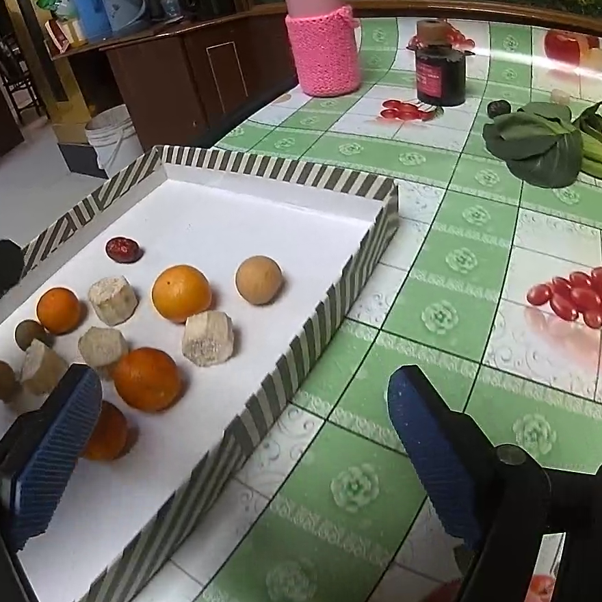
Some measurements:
In the picture, if the round tan fruit at [259, 280] slid a little to the left, would the sideways gap between the round tan fruit at [259, 280] and the dark jar widen?
a) no
b) yes
b
With the origin at the dark jar and x increasing to the right in the image, is the round tan fruit at [259, 280]'s x coordinate positive or negative?
a) positive
b) negative
b
After a quarter turn clockwise of the image, which of the dark jar or the round tan fruit at [259, 280] lies closer to the left edge?
a) the dark jar
b) the round tan fruit
b
